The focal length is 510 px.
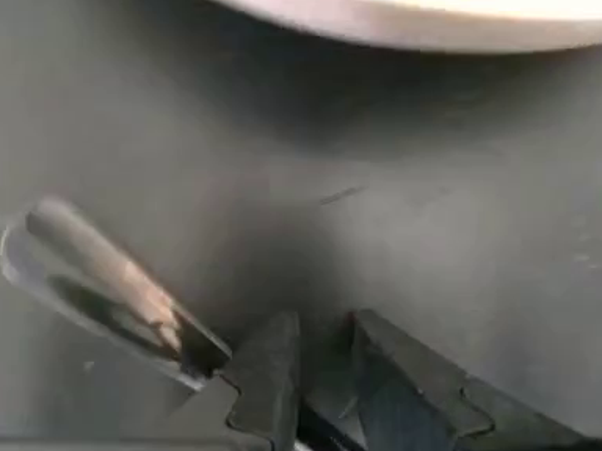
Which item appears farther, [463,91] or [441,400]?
[463,91]

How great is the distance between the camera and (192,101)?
0.11 m

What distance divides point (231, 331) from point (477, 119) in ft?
0.23

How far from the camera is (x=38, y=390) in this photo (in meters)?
0.11

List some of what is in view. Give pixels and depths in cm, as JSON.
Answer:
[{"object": "spoon", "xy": [107, 299], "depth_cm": 10.4}]

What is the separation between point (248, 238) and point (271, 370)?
4.0cm

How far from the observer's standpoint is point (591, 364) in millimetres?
114

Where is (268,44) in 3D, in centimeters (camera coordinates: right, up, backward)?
(-0.7, 3.9, -11.1)

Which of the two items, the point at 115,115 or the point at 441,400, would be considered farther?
the point at 115,115

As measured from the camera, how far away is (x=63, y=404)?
0.11m

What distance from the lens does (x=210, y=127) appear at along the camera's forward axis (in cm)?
11.0

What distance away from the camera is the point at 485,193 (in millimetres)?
113

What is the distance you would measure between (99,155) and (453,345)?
0.09m

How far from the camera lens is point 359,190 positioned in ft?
0.36

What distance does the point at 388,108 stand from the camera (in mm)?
112

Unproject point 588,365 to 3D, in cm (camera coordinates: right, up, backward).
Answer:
(6.3, -3.1, -11.3)

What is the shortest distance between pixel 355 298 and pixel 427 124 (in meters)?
0.04

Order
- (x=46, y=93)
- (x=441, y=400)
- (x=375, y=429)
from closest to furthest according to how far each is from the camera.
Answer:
(x=441, y=400), (x=375, y=429), (x=46, y=93)
